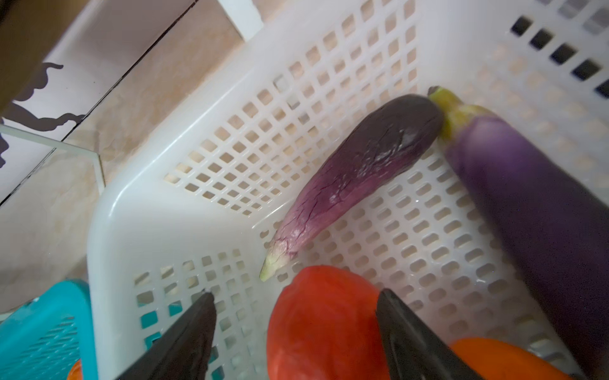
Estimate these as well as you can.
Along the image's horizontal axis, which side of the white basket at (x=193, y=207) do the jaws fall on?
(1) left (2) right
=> (2)
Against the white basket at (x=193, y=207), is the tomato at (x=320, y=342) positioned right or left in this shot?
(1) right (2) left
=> (1)
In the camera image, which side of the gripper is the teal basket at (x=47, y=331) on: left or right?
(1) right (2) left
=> (2)
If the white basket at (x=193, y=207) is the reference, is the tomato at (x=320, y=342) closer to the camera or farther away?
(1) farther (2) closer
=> (2)
